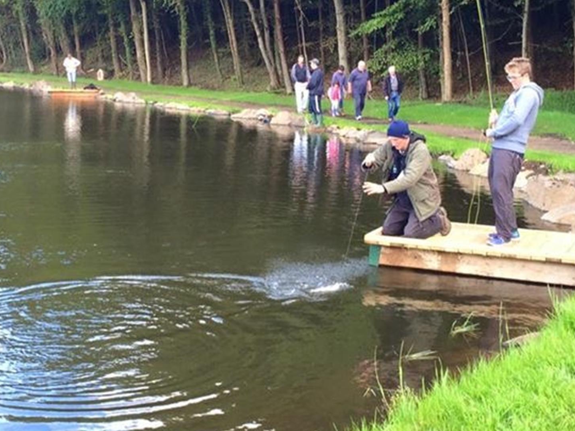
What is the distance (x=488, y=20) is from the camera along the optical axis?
34317 mm

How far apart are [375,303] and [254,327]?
1.53m

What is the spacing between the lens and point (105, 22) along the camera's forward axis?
6323cm

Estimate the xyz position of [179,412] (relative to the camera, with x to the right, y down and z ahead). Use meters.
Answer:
(-0.79, 1.43, 6.17)

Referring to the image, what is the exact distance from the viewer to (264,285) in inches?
375

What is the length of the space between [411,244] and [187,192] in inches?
252

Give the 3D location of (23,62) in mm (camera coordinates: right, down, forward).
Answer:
(-23723, -13718, 76016)

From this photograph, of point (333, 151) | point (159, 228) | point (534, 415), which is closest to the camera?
point (534, 415)

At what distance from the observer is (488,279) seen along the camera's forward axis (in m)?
9.88

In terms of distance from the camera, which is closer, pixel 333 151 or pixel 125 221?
pixel 125 221

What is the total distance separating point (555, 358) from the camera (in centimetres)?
592

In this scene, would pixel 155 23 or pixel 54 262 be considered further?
pixel 155 23

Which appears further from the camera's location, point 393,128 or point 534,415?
point 393,128

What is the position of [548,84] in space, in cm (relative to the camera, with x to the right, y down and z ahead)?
(1032, -516, 3334)

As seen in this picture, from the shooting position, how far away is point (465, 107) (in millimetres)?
28543

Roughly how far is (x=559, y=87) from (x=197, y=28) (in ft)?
96.9

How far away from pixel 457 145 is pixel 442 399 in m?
16.2

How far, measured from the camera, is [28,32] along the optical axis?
74.5 metres

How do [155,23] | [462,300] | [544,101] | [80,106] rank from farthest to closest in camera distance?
[155,23]
[80,106]
[544,101]
[462,300]

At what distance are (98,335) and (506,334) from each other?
150 inches

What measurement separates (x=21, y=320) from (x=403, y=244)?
443cm

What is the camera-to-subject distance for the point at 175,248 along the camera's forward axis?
11153mm

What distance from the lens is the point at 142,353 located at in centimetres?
730
